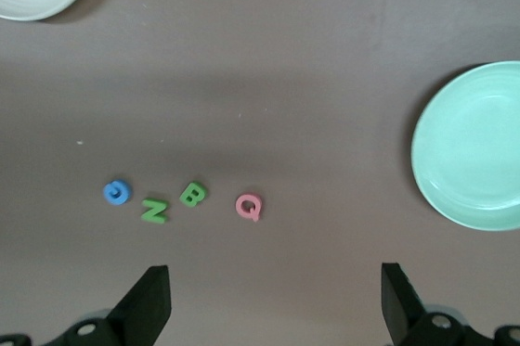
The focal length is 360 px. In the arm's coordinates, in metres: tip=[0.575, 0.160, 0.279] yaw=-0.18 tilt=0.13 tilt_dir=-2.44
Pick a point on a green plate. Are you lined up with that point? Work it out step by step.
Green plate: pixel (502, 152)
Going straight down, the gripper lands at: (307, 138)
Error right in the picture ≈ 0.233 m
Error up in the picture ≈ -0.016 m
Picture right, in the arm's axes = (cos(yaw), sin(yaw)) = (cos(-0.18), sin(-0.18)) = (0.984, -0.179)
Picture up, in the arm's axes = (-sin(yaw), cos(yaw)) = (0.179, 0.984)
Move = error right * picture right + error up * picture up = 0.233 * (0.984, -0.179) + (-0.016) * (0.179, 0.984) = (0.226, -0.057) m
New position = tip + move = (0.575, 0.160) + (0.226, -0.057) = (0.801, 0.103) m
Length of the move = sqrt(0.226^2 + (-0.057)^2) = 0.233 m
Lined up (within 0.02 m)? 0.233 >= 0.02, so no
